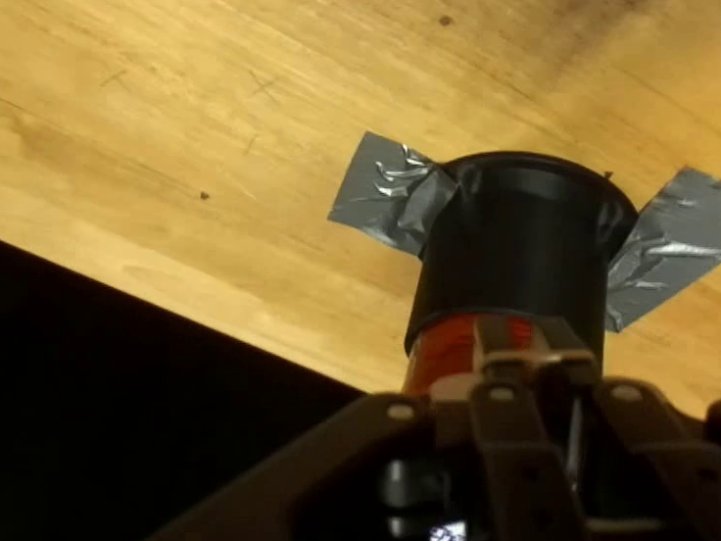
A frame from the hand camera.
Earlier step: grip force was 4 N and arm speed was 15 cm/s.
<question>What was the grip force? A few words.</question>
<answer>It was 4 N.</answer>
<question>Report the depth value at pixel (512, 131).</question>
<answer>around 10.9 inches</answer>
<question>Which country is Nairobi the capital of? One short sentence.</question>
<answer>Nairobi is the capital of Kenya.</answer>
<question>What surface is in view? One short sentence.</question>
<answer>It is a light wooden surface.</answer>
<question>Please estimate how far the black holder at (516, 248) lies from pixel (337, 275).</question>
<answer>around 5.6 inches</answer>
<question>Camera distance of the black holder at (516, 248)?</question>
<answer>around 10.7 inches</answer>
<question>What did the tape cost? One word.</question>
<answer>Unknown</answer>
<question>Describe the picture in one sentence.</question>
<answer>A gripper is at a black cylindrical holder with something red-orange at its near end, and strips of silver tape on either side fix the holder to a wooden surface.</answer>
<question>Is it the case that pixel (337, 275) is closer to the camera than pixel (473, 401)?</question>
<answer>no</answer>
